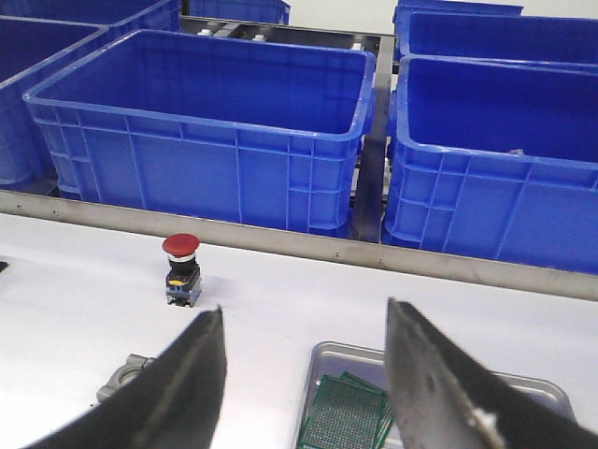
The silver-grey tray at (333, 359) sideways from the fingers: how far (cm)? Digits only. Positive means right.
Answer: 3.1
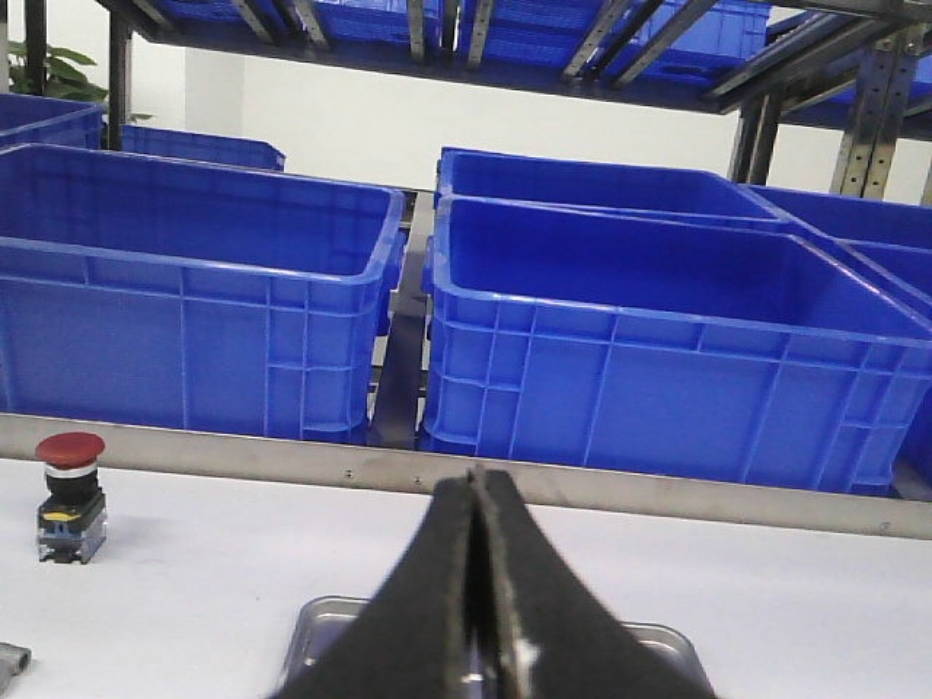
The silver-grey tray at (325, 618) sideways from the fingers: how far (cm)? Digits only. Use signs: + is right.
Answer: -8.7
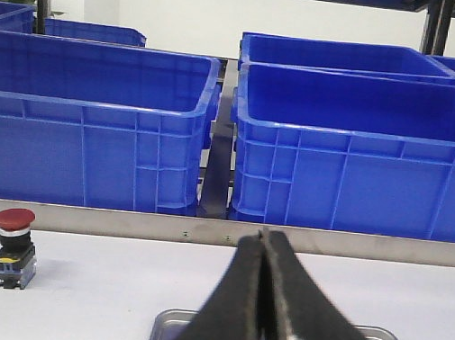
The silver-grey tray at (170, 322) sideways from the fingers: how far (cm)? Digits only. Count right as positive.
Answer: -8.7
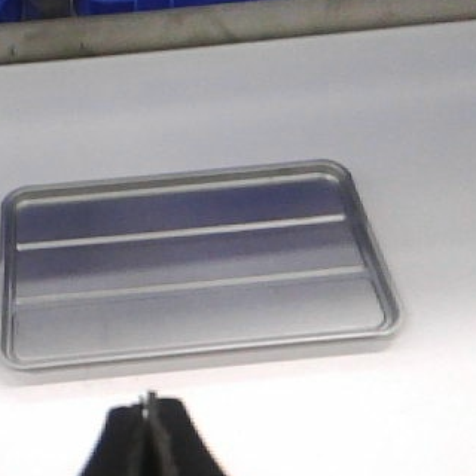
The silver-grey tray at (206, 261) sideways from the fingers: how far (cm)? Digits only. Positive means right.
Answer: 4.0
